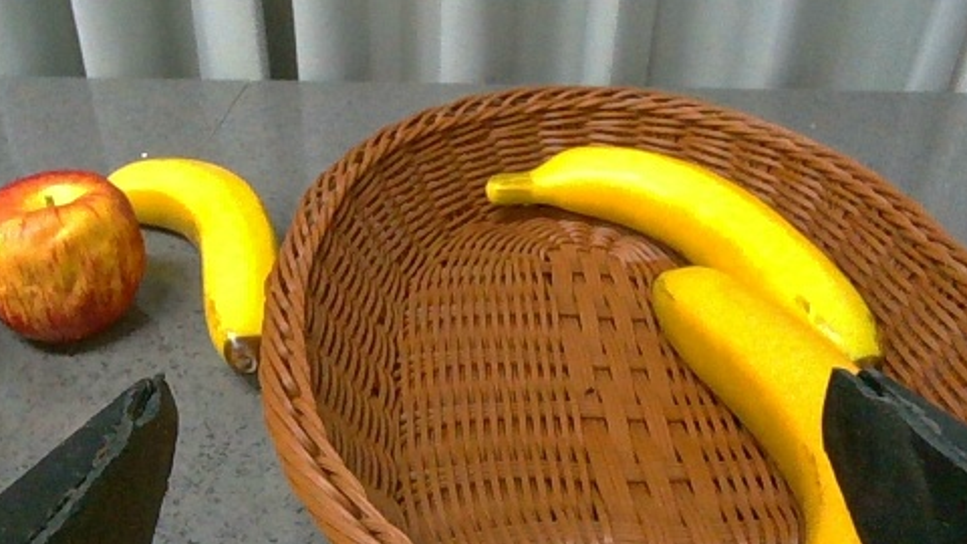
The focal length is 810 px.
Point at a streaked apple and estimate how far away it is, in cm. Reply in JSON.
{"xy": [53, 238], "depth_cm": 32.7}
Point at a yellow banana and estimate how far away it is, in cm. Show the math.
Position in the image: (657, 194)
Endpoints: (545, 162), (863, 300)
Span in pixels = √((863 - 545)² + (300 - 162)²) = 347 px
Actual span ≈ 15.8 cm
Distance = focal length · actual span / span in pixels = 810 · 15.8 / 347 = 36.9 cm
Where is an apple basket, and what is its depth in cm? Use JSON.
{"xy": [496, 436], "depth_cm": 29.1}
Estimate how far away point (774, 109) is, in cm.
59.0
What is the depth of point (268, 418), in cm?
22.7
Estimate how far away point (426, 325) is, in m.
0.347
